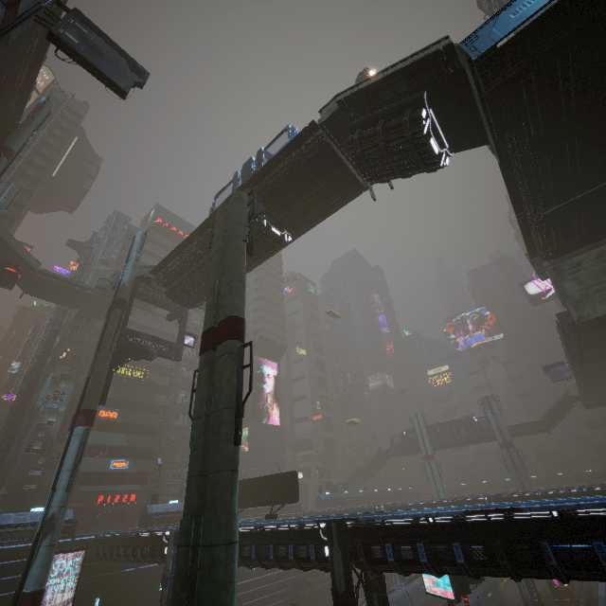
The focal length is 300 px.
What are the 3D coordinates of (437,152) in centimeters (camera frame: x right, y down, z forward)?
(633, -704, 1422)

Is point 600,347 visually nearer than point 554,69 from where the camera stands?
No

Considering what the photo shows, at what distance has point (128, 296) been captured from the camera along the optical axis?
25.7 metres

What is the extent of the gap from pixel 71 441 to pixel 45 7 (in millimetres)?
22911

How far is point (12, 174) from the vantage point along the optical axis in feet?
143

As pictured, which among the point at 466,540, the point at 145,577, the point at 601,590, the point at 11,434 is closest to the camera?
the point at 466,540

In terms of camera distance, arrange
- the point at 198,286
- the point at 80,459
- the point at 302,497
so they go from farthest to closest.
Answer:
the point at 302,497 > the point at 198,286 > the point at 80,459

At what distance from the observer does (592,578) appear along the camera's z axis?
900cm

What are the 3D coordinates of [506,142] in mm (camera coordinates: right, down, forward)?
(9934, -7850, 14820)

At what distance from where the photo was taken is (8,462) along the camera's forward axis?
35.0 m

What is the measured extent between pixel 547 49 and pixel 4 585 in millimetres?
44551

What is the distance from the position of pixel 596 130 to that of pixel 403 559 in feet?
68.0

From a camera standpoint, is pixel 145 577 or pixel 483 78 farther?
pixel 145 577

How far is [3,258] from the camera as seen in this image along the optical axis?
1444 inches

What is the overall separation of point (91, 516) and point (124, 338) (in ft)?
93.5

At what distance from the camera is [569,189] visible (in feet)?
55.7

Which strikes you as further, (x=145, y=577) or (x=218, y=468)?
(x=145, y=577)

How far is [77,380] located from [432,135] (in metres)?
50.1

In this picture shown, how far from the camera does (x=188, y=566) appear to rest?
844 cm

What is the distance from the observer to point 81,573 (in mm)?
25672

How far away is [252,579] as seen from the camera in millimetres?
36250

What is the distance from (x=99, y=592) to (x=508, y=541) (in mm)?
33770

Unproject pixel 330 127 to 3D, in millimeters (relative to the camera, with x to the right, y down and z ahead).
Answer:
(1563, -9828, 16953)
